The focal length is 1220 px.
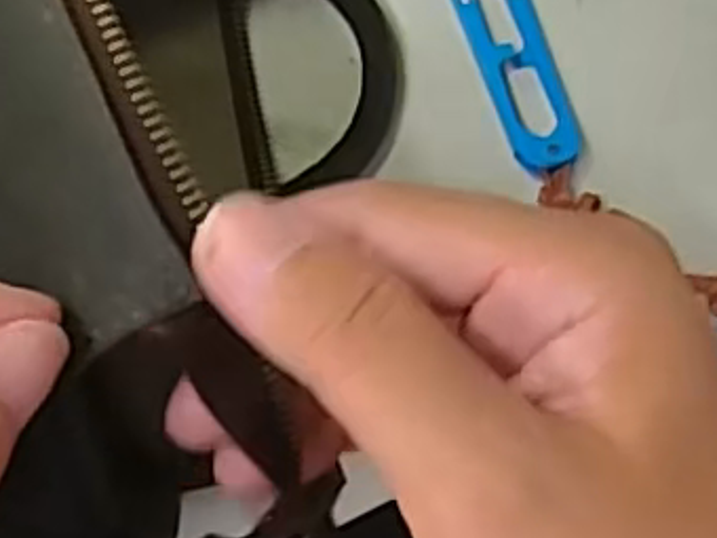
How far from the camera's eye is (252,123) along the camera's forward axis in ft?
1.119

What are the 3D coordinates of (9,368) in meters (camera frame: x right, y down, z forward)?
(-0.055, 0.016, 0.196)

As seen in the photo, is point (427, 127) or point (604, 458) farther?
point (427, 127)

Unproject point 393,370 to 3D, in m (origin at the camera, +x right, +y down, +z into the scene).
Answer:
(0.005, 0.015, 0.185)

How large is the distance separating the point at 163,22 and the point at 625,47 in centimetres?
13.3

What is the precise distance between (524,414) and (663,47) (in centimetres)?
19.9

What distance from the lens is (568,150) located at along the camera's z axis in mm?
330

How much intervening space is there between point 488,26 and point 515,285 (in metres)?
0.169

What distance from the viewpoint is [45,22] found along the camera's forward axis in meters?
0.213

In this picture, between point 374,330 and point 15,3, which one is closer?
point 374,330

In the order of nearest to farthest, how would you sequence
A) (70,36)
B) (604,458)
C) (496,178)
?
(604,458)
(70,36)
(496,178)

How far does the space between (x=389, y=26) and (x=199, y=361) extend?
171 millimetres

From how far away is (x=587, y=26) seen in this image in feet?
1.176

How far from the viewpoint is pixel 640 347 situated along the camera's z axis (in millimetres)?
196

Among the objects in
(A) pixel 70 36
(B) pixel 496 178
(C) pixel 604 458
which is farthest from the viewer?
(B) pixel 496 178

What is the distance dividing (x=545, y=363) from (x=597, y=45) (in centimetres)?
17.8

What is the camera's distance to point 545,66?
0.350m

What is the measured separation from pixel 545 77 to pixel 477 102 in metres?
0.022

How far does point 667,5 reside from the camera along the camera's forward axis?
0.358 m

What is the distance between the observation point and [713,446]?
0.627 feet

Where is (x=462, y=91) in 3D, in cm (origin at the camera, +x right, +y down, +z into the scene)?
(3.0, -5.0, 34.8)

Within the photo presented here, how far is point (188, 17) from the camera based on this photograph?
353 mm

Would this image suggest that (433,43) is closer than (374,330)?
No
